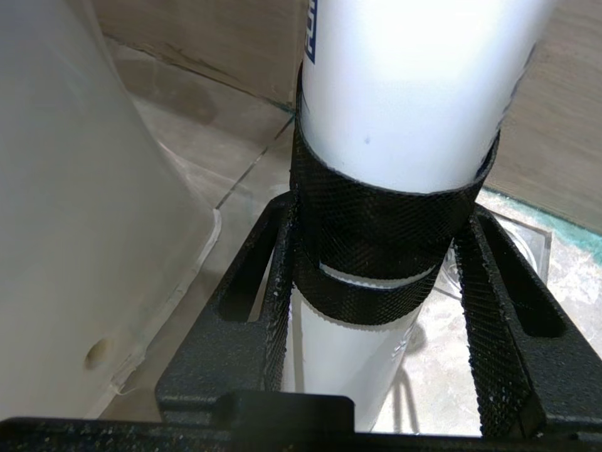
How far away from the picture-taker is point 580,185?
1.017ft

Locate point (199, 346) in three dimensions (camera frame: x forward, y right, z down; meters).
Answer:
(0.077, -0.019, 0.022)

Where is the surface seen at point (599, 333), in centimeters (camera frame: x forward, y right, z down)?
(28.3, 22.6, 8.1)

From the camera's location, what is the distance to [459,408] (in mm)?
250

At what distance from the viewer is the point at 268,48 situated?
15.52 inches

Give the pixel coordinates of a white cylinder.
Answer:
(406, 107)

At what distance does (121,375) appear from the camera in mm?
250

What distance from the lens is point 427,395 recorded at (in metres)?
0.255

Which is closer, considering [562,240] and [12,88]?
[12,88]

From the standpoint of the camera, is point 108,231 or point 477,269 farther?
point 108,231

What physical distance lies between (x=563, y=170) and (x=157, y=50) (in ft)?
1.420

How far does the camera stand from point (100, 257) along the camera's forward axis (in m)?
0.211

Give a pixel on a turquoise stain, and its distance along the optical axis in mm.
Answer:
[580,241], 335 mm

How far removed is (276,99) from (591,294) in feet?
1.147

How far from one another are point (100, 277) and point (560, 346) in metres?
0.208

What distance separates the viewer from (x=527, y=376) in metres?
0.068

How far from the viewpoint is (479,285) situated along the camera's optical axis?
0.094 metres

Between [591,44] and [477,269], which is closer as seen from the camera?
[477,269]

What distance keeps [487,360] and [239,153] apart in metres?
0.337
